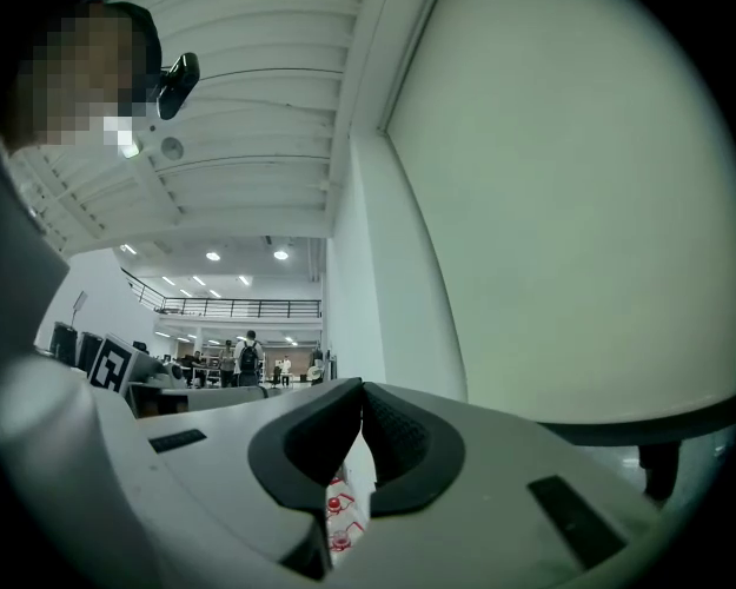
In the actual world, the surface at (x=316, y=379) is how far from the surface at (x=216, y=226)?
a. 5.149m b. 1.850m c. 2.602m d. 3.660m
b.
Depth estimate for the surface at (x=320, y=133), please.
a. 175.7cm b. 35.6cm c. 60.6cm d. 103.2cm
d.
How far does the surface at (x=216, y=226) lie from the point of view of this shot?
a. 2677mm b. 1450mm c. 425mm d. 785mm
b.
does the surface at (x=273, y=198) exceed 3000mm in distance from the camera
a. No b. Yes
a.
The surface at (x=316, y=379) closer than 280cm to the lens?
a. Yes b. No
a.
